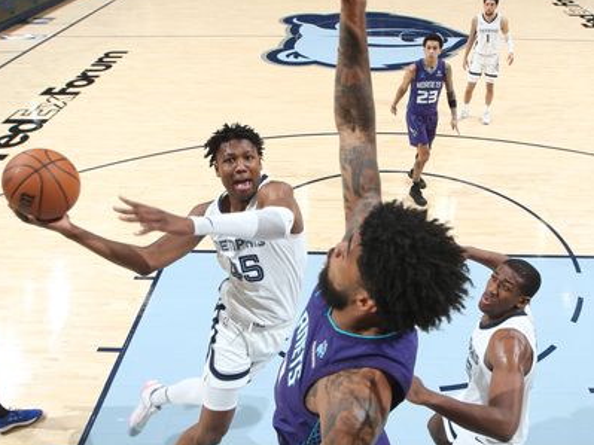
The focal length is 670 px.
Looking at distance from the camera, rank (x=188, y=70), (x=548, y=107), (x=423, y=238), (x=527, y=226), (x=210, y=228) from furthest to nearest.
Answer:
1. (x=188, y=70)
2. (x=548, y=107)
3. (x=527, y=226)
4. (x=210, y=228)
5. (x=423, y=238)

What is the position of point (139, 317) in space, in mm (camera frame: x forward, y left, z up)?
(5167, 1193, -732)

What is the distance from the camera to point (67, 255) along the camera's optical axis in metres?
6.10

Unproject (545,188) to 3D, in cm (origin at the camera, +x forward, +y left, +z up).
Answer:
(700, -265, 36)

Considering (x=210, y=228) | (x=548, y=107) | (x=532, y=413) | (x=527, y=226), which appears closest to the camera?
(x=210, y=228)

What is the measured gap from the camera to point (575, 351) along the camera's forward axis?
15.1ft

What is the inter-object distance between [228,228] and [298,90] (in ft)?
25.9

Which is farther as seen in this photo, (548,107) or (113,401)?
(548,107)

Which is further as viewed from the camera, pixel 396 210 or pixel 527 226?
pixel 527 226

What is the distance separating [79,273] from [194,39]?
8.59 m

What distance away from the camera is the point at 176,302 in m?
5.35

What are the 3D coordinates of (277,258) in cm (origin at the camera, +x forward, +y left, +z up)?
(328, 9, -18)

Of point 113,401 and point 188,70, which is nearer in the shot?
point 113,401

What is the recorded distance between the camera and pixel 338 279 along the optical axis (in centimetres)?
185

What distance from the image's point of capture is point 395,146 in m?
8.22

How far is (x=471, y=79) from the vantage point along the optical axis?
29.4 feet

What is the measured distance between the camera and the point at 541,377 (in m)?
4.38

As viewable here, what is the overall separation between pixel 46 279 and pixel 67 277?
16cm

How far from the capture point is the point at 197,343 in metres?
4.87

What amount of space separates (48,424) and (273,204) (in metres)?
2.24

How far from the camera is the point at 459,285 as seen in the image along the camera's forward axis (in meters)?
1.87

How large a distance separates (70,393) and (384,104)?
21.4ft

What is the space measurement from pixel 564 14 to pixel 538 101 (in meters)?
7.00
